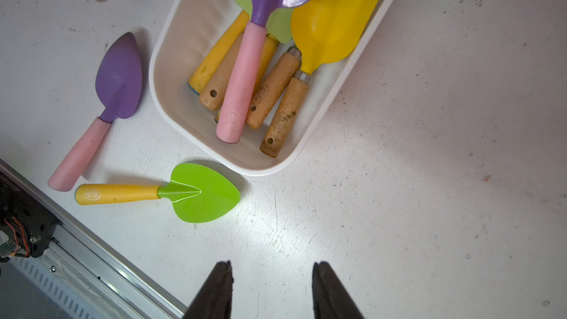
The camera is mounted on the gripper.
Measuring horizontal pixel position from the image's left edge, is the purple shovel at (120, 71) nearer to that edge than the yellow shovel at (329, 21)?
1) yes
2) no
Answer: 1
If the image is given a quarter turn clockwise, would the yellow shovel at (329, 21) end up above or below the purple shovel at (120, 71)?
1) above
2) below
Answer: 2
